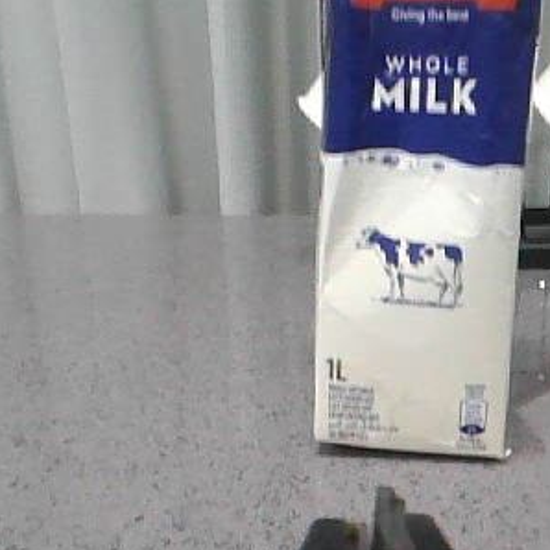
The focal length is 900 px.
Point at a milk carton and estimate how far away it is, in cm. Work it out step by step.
Pixel: (429, 69)
Edges: (322, 207), (520, 213)
Span in pixels = sqrt((520 - 322)^2 + (213 - 207)^2) = 198 px
Actual span ≈ 7.0 cm
Depth = focal length * actual span / span in pixels = 900 * 7.0 / 198 = 31.8 cm
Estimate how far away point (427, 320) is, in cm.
33.2
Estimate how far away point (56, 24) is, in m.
0.733
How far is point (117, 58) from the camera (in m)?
0.735
